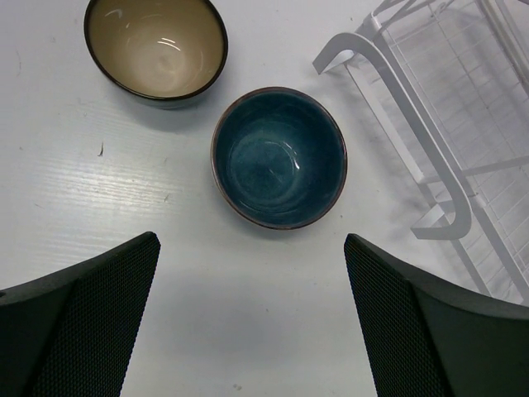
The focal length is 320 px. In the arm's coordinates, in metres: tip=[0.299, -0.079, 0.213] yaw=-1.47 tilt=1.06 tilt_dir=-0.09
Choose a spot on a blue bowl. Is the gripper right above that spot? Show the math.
Blue bowl: pixel (279, 153)
Where the gripper would land: (196, 243)
Error right in the picture: about 0.089 m
Error up in the picture: about 0.104 m
Picture right, in the arm's axes = (cos(yaw), sin(yaw)) = (cos(-1.47), sin(-1.47)) = (0.101, -0.995)
Picture up, in the arm's axes = (-sin(yaw), cos(yaw)) = (0.995, 0.101)
Move = error right * picture right + error up * picture up = 0.089 * (0.101, -0.995) + 0.104 * (0.995, 0.101) = (0.112, -0.078) m
Target = tip + move = (0.299, -0.079) + (0.112, -0.078) = (0.411, -0.157) m
Distance to move = sqrt(0.112^2 + (-0.078)^2) = 0.136 m
Lined up (within 0.02 m)? 0.136 >= 0.02, so no
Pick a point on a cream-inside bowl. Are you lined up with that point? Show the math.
Cream-inside bowl: pixel (162, 49)
Where the gripper would land: (196, 243)
Error right in the picture: about -0.047 m
Error up in the picture: about 0.204 m
Picture right, in the arm's axes = (cos(yaw), sin(yaw)) = (cos(-1.47), sin(-1.47)) = (0.101, -0.995)
Picture up, in the arm's axes = (-sin(yaw), cos(yaw)) = (0.995, 0.101)
Move = error right * picture right + error up * picture up = -0.047 * (0.101, -0.995) + 0.204 * (0.995, 0.101) = (0.198, 0.067) m
Target = tip + move = (0.299, -0.079) + (0.198, 0.067) = (0.497, -0.012) m
Distance to move = sqrt(0.198^2 + 0.067^2) = 0.209 m
Lined up (within 0.02 m)? 0.209 >= 0.02, so no
